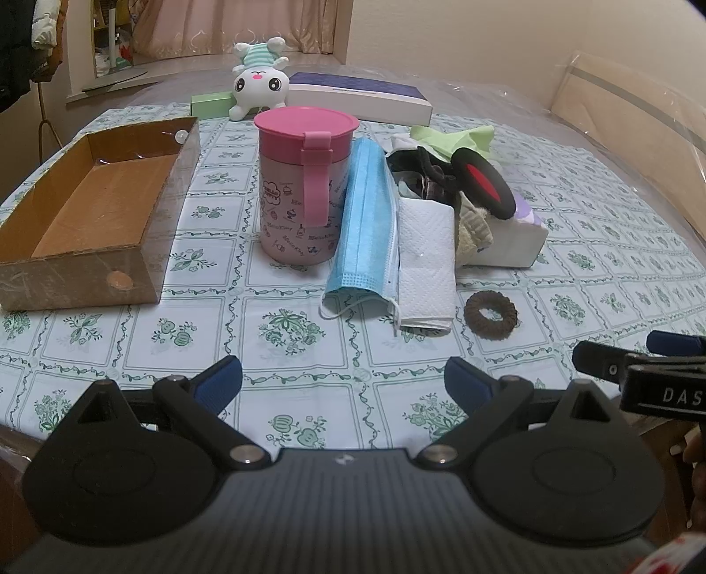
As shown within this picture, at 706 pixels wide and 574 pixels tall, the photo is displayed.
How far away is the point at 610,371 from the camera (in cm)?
12.8

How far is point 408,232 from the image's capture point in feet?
0.933

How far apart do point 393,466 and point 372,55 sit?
1.636 m

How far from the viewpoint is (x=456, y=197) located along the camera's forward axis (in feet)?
0.959

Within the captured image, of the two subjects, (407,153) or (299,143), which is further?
(407,153)

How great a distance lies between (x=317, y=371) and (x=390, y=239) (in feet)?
0.427

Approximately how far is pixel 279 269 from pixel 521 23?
185.3cm

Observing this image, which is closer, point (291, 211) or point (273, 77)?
point (291, 211)

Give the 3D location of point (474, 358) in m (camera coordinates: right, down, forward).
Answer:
(0.111, 0.068, 0.261)

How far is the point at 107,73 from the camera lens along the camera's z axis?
122.5 cm

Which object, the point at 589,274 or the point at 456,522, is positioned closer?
the point at 456,522

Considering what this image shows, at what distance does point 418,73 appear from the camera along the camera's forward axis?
1352 mm

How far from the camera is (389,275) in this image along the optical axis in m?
0.278

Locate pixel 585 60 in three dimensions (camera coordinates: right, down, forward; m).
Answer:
(1.356, -1.224, 1.150)

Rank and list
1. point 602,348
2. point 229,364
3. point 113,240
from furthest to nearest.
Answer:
point 113,240
point 602,348
point 229,364

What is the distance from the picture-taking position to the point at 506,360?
26.0 cm

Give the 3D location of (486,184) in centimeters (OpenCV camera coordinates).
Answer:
(14.0, -9.3, 29.5)

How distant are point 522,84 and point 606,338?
1.738 metres

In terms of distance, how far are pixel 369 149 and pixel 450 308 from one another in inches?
7.06

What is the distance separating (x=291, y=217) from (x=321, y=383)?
0.477 ft

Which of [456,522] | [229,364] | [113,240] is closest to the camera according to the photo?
[456,522]

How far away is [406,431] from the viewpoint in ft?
0.681

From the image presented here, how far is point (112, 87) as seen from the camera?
112.1cm
